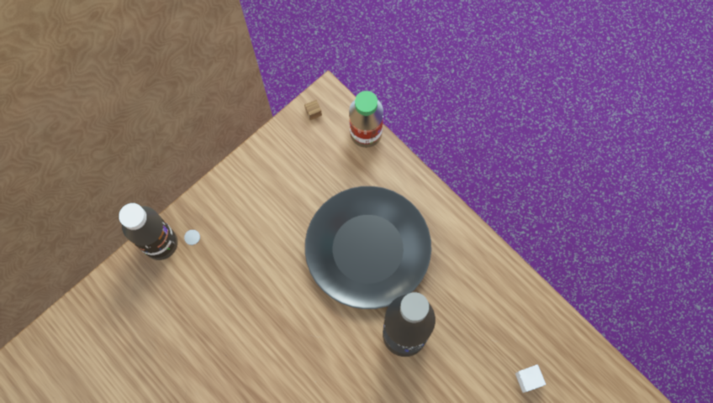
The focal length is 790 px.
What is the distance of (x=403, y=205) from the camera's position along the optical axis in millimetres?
1101

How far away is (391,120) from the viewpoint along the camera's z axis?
2155 millimetres

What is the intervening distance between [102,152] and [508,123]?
116.0 centimetres

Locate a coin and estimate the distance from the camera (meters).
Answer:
(192, 237), 1.106 meters

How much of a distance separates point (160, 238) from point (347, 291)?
0.258 metres

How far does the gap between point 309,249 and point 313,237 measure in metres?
0.019

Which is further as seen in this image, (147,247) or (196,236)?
(196,236)

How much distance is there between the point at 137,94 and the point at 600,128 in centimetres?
131.5

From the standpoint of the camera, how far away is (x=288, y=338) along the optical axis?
1065mm

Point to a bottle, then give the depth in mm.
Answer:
(366, 119), 1060 mm

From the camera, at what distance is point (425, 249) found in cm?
108.1

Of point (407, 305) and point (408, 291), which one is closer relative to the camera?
point (407, 305)

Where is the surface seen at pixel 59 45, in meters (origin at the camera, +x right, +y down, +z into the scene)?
(-0.406, -0.213, 1.081)

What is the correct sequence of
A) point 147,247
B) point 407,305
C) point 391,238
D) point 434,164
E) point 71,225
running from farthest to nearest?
point 434,164
point 71,225
point 391,238
point 147,247
point 407,305

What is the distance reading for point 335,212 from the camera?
110.3cm

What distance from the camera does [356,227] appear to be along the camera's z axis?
110.5 cm

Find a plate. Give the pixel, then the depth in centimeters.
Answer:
(367,247), 109.7 centimeters

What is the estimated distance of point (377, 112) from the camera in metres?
1.063

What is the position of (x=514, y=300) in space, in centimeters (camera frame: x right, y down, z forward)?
(21.6, 13.5, 107.7)

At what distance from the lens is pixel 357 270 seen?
1.087 meters

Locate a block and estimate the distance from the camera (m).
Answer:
[530,379], 1.020 m
